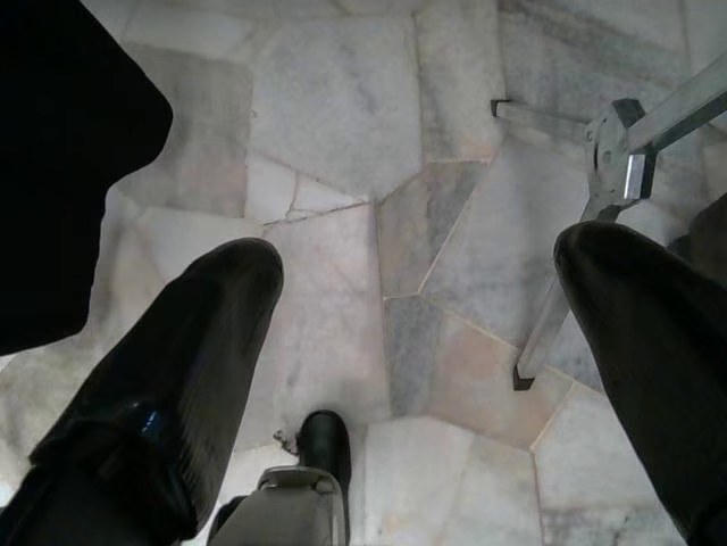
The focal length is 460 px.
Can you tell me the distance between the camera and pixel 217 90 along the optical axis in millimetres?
740

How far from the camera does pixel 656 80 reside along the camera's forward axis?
72.2 centimetres

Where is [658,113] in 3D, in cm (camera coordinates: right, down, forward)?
(21.7, -11.4, 33.8)

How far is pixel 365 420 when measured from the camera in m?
0.648

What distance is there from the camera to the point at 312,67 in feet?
2.431

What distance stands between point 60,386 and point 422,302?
544 mm

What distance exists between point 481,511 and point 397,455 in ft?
0.443

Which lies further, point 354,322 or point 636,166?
point 354,322

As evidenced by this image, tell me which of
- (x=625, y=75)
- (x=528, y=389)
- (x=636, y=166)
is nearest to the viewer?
(x=636, y=166)

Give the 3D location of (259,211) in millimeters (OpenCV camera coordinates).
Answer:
(-162, -87, 705)

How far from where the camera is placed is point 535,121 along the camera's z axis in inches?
27.88

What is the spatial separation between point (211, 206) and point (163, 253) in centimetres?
10.2

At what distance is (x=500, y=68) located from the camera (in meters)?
0.730

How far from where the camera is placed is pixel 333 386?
0.657 metres

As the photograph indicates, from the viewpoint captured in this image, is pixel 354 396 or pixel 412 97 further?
pixel 412 97

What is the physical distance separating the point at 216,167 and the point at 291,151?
0.394ft

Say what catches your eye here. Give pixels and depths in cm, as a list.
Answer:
- marble floor (342,170): 71.2 cm

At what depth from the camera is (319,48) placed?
2.447 feet
